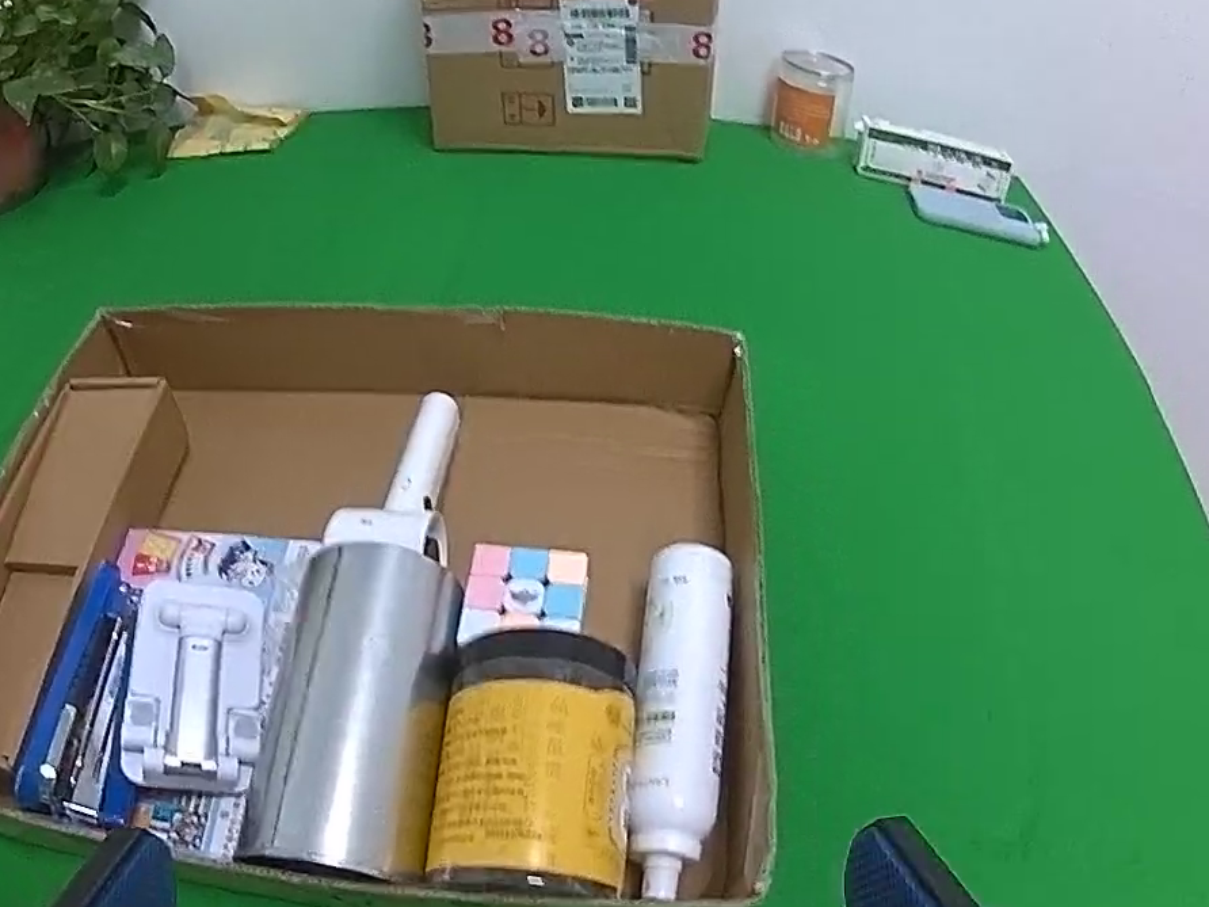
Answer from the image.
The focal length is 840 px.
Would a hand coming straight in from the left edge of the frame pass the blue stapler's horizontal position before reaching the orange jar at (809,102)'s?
Yes
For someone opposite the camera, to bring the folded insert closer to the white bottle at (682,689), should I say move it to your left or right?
Left
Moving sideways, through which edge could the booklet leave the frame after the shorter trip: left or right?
Left
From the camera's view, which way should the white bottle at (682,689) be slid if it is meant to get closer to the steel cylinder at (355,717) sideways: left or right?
Left
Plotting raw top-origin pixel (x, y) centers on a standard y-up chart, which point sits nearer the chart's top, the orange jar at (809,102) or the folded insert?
The folded insert
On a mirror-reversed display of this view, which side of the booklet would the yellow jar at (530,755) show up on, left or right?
Left
